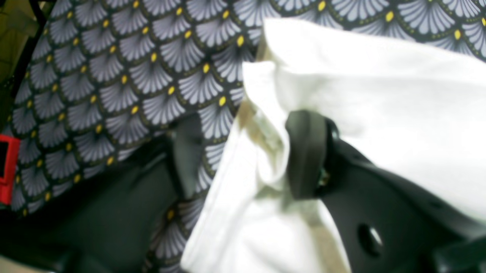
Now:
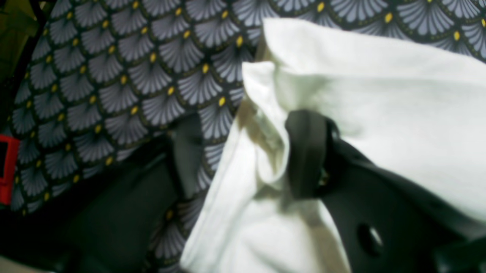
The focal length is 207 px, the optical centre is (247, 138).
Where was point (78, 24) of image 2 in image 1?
[78, 23]
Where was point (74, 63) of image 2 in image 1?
[75, 62]
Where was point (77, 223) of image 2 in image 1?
on the gripper
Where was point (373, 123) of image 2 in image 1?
[375, 122]
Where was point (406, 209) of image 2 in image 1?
on the gripper
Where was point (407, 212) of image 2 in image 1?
on the gripper
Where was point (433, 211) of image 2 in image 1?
on the gripper
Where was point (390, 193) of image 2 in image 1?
on the gripper
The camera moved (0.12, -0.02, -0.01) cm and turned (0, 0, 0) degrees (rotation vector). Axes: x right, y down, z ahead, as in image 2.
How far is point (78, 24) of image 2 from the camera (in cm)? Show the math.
Same point in image 1: (78, 23)
Lens distortion: small
Corrected for the turn = (78, 23) rotated by (0, 0, 0) degrees = (78, 23)
Shift in y = 23 - 24 = -1 px, too small to triangulate
Estimated depth: about 15.7 cm
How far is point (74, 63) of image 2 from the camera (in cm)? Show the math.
Same point in image 1: (75, 62)
Lens distortion: small
Corrected for the turn = (75, 62) rotated by (0, 0, 0) degrees = (75, 62)
Shift in x = 75 - 74 = 1 px, too small to triangulate
Estimated depth: about 15.5 cm
